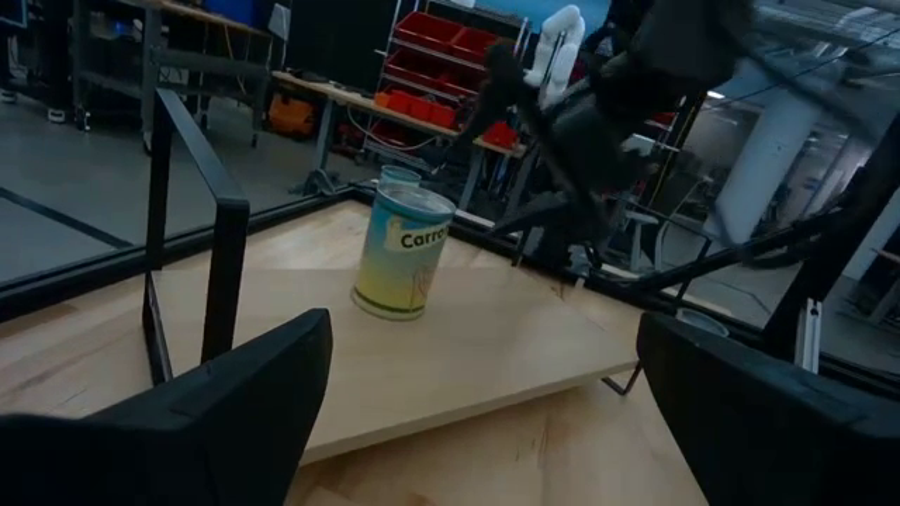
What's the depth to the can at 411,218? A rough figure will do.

About 35 centimetres from the camera.

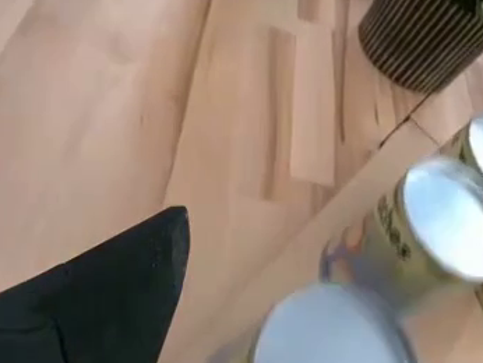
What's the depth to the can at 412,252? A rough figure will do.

About 21 centimetres from the camera.

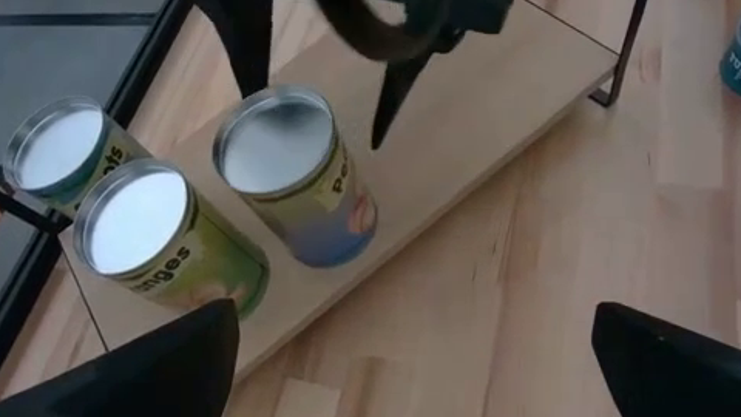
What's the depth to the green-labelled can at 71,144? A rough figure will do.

About 30 centimetres from the camera.

